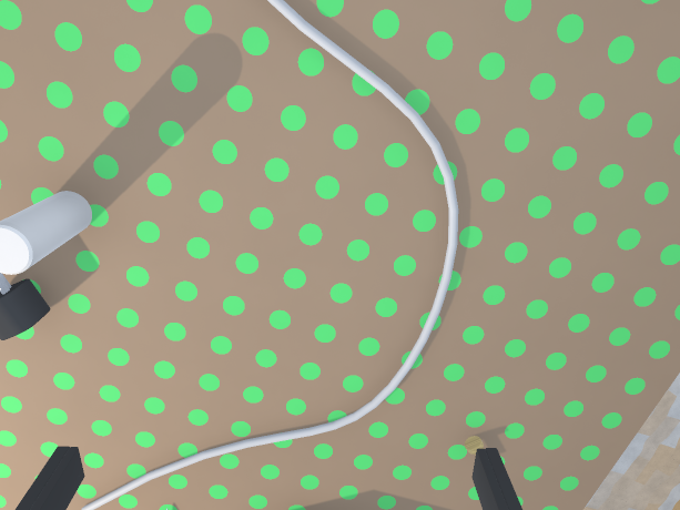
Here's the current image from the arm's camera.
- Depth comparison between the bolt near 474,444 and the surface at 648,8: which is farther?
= bolt near 474,444
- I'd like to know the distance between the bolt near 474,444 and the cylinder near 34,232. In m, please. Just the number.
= 0.346
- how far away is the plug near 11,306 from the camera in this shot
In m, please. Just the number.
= 0.326
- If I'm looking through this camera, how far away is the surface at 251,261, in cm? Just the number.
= 35.2
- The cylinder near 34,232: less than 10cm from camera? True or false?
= False.
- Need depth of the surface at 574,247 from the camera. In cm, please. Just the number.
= 35.4
